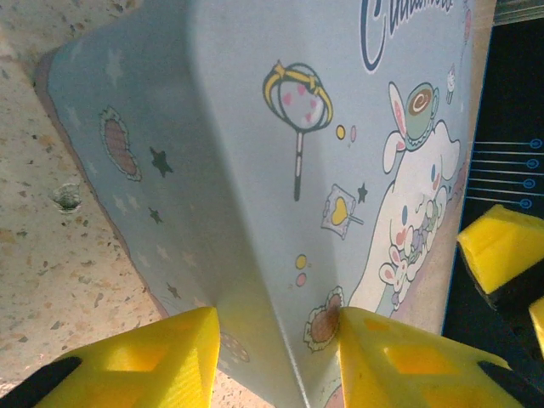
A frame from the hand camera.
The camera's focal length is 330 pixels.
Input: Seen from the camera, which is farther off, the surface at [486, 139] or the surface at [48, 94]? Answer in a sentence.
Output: Comparing how far the surface at [486, 139] and the surface at [48, 94] are from the camera, the farther is the surface at [486, 139].
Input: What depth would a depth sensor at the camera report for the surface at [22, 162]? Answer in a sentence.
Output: The distance from the camera to the surface at [22, 162] comes out to 9.1 centimetres.
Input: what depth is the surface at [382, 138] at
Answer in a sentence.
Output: The camera sees the surface at [382, 138] at a depth of 9.2 centimetres.
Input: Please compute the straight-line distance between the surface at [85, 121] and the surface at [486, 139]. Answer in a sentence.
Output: The estimated distance from the surface at [486, 139] to the surface at [85, 121] is 73.9 centimetres.
